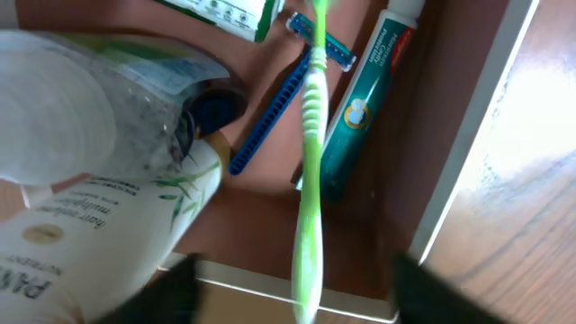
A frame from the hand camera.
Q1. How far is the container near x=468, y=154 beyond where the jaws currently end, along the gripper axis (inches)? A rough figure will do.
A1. 1 in.

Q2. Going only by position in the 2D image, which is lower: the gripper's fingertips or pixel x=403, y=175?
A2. The gripper's fingertips.

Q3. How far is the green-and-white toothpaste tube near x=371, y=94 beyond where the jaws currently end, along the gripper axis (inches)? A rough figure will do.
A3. 4 in.

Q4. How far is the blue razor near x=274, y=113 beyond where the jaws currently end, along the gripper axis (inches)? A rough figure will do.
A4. 5 in.

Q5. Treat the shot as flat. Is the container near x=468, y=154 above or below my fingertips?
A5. Above.

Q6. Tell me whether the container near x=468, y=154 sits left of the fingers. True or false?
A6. False.

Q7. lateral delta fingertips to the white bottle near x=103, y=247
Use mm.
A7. 65 mm to the left.

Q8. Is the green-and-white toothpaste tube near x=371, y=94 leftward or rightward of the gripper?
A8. Right.

